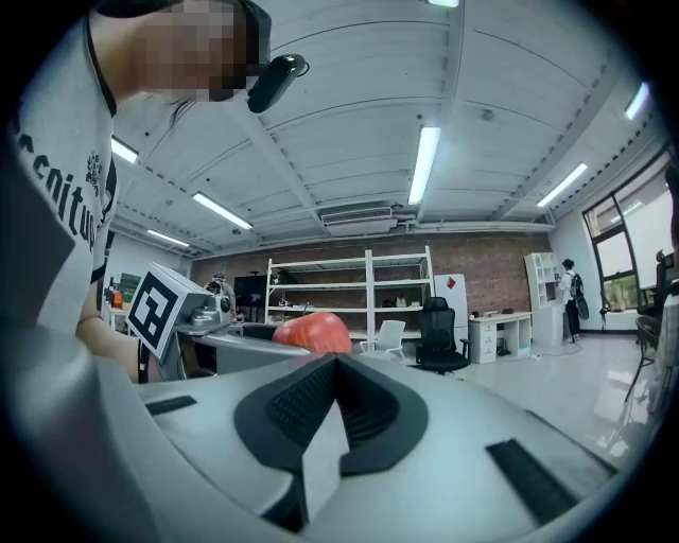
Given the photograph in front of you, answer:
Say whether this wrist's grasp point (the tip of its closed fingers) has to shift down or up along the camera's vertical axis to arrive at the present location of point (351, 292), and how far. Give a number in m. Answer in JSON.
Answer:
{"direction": "down", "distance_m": 0.262}

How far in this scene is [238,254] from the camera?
3.15 meters

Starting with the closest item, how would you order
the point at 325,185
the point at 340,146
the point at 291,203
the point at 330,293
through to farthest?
the point at 340,146
the point at 325,185
the point at 291,203
the point at 330,293

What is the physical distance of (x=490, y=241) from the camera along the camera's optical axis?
2.06 metres

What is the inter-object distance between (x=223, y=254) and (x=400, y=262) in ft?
12.12

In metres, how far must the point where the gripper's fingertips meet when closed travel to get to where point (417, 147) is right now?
1.40

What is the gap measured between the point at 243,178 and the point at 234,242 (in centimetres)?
209.1

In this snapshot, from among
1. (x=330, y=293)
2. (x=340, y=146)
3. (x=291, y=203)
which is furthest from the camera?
(x=330, y=293)

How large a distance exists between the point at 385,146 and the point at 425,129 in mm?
469

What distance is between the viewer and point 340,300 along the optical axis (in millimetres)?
2337

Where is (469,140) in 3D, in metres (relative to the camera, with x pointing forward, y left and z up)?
(0.985, -1.142, 1.173)

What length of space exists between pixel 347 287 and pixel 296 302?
2.878 feet

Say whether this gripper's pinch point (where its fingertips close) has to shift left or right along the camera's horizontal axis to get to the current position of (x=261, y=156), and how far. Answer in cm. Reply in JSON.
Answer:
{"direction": "left", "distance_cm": 75.5}

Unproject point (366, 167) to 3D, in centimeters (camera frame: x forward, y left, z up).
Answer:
(145.0, -24.0, 104.0)

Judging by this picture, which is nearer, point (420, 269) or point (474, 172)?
point (474, 172)

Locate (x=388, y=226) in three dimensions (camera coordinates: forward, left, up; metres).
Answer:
(2.201, -0.656, 0.627)

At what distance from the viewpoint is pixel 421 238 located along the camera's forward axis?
92.36 inches

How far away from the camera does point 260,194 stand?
1.78 metres

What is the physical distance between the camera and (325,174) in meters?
1.55

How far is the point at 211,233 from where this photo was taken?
265.1 centimetres

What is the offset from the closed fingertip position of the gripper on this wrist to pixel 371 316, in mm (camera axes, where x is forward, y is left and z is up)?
(1711, -346, -481)

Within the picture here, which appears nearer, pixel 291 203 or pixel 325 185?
pixel 325 185

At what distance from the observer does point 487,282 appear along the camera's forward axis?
197.9 cm

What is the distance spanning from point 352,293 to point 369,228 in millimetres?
966

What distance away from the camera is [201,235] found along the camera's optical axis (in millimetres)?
2685

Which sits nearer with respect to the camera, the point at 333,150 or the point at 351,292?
the point at 333,150

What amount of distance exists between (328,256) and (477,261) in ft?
7.88
